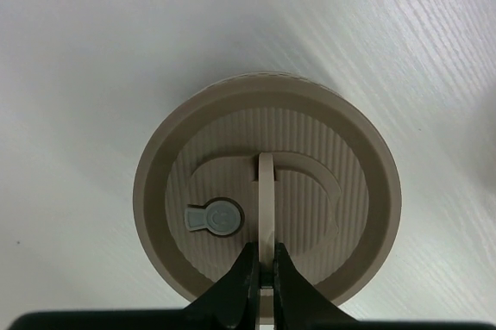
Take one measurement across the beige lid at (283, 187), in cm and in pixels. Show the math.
Physical size ≈ 11.0 cm
Edge pixels: (134, 183), (400, 191)
Size in the image = √((400 - 134)² + (191 - 183)²) = 266 px
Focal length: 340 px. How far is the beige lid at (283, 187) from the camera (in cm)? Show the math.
Distance = focal length · physical size / size in the image = 340 · 11.0 / 266 = 14.1 cm
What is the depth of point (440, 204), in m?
0.214
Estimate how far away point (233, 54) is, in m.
0.173
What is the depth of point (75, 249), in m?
0.226
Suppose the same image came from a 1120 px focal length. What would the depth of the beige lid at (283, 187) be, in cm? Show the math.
Distance = focal length · physical size / size in the image = 1120 · 11.0 / 266 = 46.3 cm
